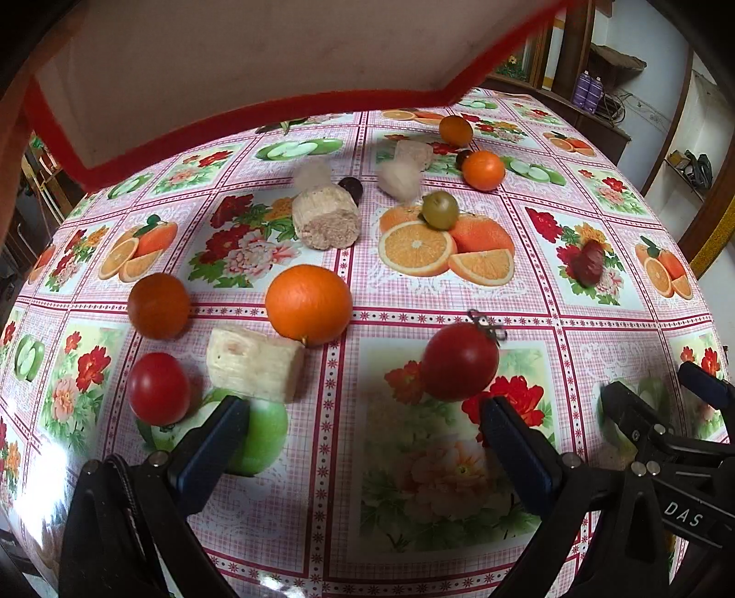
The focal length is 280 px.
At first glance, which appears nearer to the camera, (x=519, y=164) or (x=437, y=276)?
(x=437, y=276)

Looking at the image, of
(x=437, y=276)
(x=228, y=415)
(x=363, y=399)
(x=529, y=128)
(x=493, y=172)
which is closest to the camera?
(x=228, y=415)

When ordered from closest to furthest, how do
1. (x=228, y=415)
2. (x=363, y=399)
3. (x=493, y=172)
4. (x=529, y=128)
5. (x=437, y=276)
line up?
(x=228, y=415) → (x=363, y=399) → (x=437, y=276) → (x=493, y=172) → (x=529, y=128)

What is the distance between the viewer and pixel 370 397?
11.4 centimetres

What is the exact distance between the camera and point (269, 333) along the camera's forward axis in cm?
13.0

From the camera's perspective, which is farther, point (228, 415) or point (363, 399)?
point (363, 399)

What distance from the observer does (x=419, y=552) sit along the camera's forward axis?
7.8cm

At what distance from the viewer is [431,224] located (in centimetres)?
16.6

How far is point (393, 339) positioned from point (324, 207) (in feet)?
0.241

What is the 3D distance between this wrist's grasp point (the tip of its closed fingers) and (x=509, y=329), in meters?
0.080

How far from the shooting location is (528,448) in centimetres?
7.0

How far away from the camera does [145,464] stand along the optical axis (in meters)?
0.056

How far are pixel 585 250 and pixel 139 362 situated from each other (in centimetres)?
25.4

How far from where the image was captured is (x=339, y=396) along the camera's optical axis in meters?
0.114

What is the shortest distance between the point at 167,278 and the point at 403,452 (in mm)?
141

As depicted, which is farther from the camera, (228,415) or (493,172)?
(493,172)

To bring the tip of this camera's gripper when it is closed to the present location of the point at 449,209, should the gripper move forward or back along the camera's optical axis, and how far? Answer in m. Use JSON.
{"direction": "forward", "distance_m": 0.026}

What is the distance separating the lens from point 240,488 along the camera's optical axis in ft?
0.301

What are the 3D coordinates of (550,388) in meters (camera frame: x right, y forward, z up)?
(0.091, 0.113, -0.035)

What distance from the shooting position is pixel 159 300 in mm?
111

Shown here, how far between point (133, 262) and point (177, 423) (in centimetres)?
14.0

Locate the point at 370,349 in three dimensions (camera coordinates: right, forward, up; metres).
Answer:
(0.003, 0.126, -0.014)

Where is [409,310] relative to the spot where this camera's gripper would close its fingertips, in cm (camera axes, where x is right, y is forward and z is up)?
(2.3, 0.6, 3.8)

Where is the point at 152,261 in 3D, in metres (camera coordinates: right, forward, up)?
(-0.153, 0.160, 0.040)

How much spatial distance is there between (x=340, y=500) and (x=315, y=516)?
0.47 inches

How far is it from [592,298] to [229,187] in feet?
0.948

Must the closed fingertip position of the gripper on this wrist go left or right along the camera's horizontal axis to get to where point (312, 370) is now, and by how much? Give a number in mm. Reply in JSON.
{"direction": "left", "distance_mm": 22}
